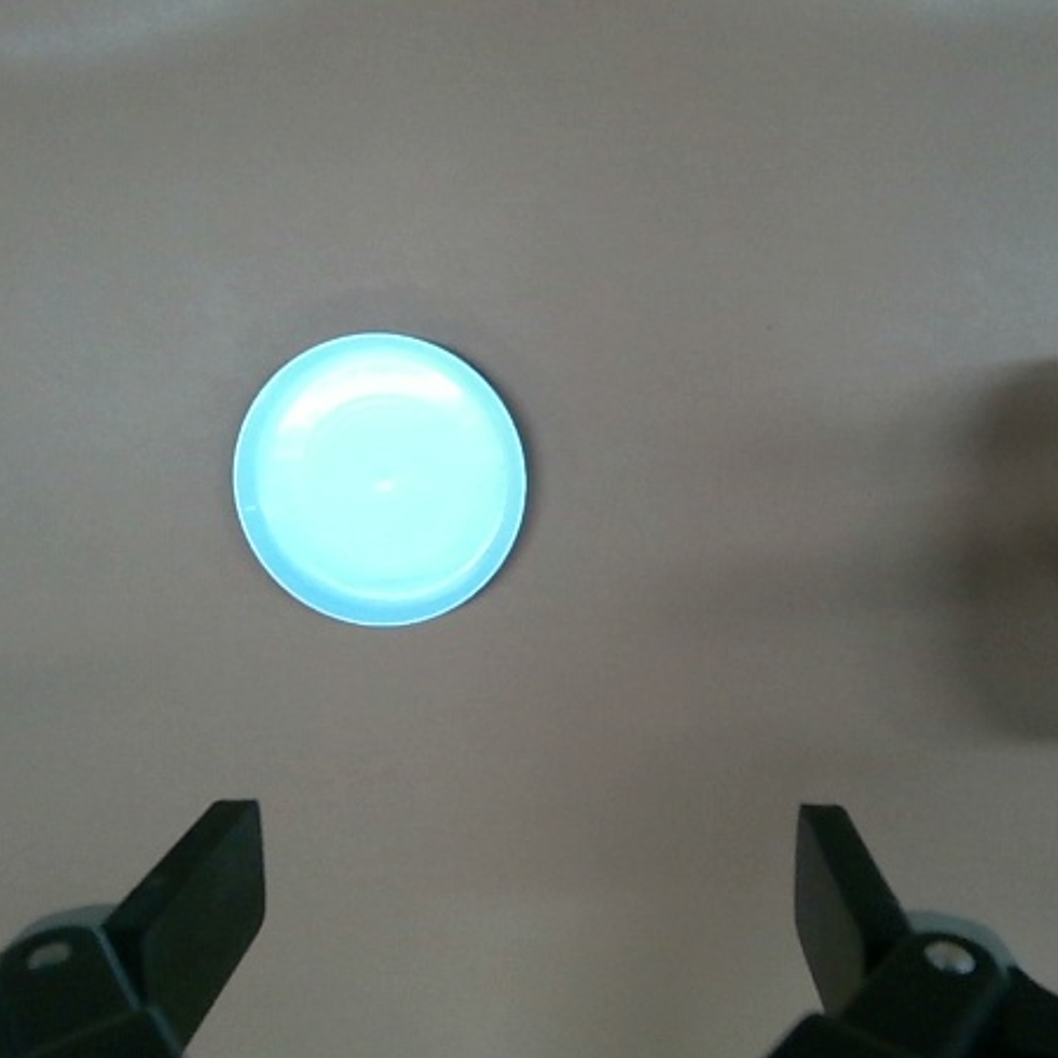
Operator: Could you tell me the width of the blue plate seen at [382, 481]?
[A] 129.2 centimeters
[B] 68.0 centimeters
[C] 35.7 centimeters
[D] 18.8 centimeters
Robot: [D] 18.8 centimeters
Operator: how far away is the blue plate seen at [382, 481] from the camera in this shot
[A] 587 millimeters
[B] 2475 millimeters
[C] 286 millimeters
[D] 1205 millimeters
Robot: [A] 587 millimeters
